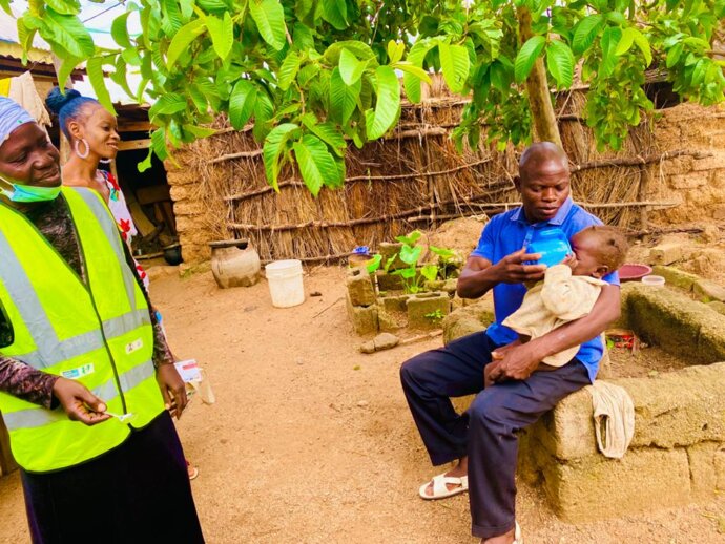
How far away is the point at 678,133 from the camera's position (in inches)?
261

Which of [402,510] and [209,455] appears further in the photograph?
[209,455]

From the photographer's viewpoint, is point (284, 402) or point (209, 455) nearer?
point (209, 455)

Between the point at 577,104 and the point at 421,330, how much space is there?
4.55 meters

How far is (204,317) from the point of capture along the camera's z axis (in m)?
6.07

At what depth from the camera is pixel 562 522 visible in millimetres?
2039

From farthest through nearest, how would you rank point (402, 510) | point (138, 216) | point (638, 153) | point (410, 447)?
1. point (138, 216)
2. point (638, 153)
3. point (410, 447)
4. point (402, 510)

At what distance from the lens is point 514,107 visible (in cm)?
296

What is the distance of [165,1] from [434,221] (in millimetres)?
6635

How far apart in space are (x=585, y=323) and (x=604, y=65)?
899 millimetres

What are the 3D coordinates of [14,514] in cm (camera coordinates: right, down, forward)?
(-192, 133, 265)

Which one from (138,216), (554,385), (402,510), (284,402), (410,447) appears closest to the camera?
(554,385)

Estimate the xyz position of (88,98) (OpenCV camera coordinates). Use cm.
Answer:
(-128, -81, 225)

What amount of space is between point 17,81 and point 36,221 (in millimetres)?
3398

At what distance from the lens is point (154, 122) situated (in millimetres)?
1627

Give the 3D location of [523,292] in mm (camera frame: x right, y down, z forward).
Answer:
(716, 91, 2133)

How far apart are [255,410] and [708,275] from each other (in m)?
4.95

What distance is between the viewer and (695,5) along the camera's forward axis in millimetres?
1742

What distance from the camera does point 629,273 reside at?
4.61 meters

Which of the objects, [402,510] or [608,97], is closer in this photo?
[402,510]

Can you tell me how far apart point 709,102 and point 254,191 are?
6019mm

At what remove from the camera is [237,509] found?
251 centimetres

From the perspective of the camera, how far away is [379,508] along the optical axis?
2359 mm
